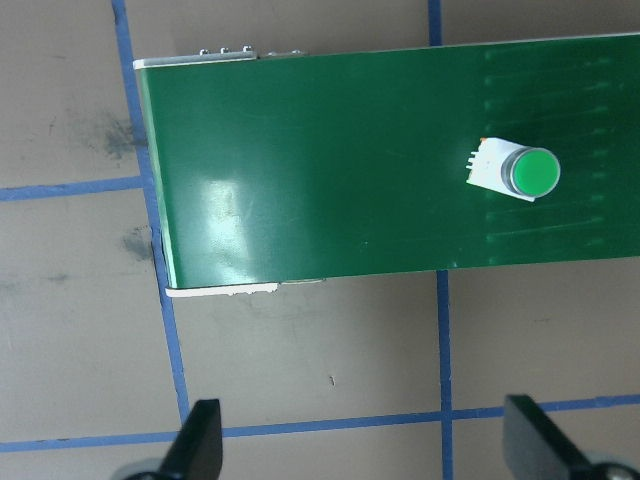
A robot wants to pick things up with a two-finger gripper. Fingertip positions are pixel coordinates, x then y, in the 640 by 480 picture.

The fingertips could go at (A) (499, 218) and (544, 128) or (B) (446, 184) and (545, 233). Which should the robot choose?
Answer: A

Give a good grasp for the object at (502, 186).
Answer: [[503, 213], [516, 127]]

